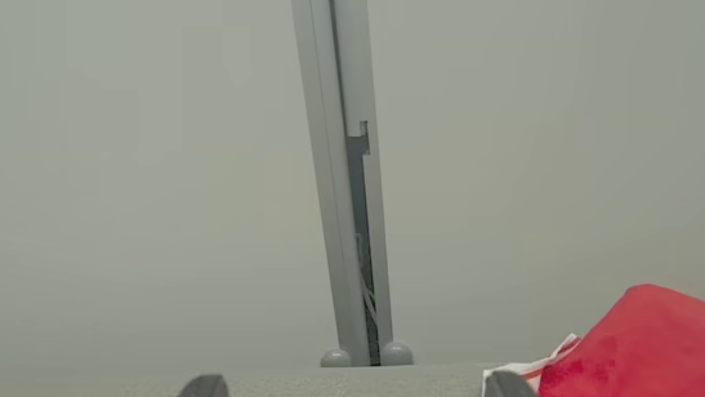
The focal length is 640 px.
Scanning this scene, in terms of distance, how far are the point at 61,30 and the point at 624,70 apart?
1.924 ft

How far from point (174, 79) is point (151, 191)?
0.429 ft

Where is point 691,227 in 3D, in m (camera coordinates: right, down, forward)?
(0.363, 0.032, 0.686)

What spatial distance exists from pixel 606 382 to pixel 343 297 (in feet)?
1.41

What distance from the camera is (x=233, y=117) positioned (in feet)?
2.33

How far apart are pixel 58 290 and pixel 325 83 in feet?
1.39

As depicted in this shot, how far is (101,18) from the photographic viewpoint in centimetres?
69.4

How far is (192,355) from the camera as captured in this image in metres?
0.79

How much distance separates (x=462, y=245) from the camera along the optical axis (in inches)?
28.76

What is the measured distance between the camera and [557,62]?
663mm

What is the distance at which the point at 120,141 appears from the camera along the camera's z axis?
2.384 ft

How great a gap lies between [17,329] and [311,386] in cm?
55.9

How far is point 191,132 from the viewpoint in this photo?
0.72 meters

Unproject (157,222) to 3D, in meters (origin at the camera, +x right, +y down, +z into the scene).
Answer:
(-0.230, 0.029, 0.747)

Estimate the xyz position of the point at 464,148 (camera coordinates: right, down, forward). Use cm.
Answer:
(11.9, -5.1, 70.1)

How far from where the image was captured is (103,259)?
2.513 feet

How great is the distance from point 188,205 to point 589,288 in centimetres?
47.0

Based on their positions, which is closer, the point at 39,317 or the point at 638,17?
the point at 638,17

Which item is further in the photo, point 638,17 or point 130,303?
point 130,303

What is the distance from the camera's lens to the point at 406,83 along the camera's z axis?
2.264ft
